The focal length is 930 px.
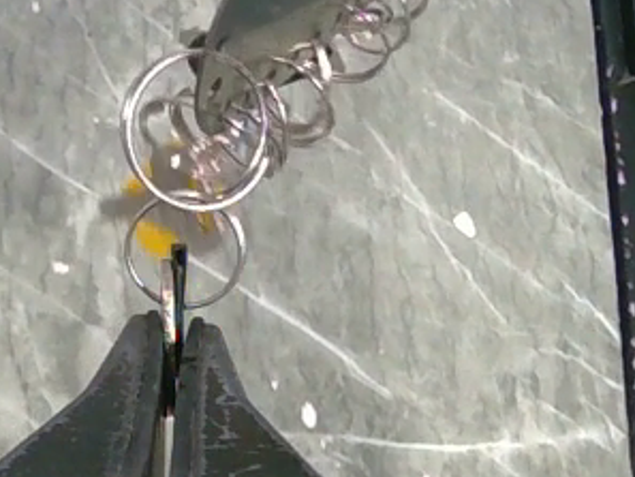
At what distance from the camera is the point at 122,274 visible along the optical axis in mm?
298

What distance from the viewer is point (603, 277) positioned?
1.285 ft

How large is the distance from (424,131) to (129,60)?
0.404 ft

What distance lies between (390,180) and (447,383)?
8.0 centimetres

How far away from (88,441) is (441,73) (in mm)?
325

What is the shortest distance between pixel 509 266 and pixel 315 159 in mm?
89

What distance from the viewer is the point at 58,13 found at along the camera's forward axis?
12.74 inches

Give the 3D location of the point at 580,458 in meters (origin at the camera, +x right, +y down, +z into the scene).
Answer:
(0.096, 0.081, 0.352)

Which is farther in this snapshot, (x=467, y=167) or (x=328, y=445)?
(x=467, y=167)

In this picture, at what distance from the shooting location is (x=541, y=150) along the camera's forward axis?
403 millimetres

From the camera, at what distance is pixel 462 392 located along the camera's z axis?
1.114 ft

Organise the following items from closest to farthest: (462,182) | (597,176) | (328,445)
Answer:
(328,445), (462,182), (597,176)

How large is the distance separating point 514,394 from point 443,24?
16.2 cm

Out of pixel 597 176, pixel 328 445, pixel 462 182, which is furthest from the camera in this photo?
pixel 597 176

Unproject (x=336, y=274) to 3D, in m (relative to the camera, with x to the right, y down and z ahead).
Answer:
(0.006, 0.013, 0.334)

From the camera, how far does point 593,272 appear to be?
39.0cm

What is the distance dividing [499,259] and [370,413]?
0.294 ft

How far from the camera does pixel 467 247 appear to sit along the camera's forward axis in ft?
1.201

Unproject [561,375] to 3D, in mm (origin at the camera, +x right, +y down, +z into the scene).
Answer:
(92, 52, 363)

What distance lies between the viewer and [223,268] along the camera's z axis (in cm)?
31.5

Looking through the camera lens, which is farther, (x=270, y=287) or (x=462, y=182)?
(x=462, y=182)

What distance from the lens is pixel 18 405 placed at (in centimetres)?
26.8
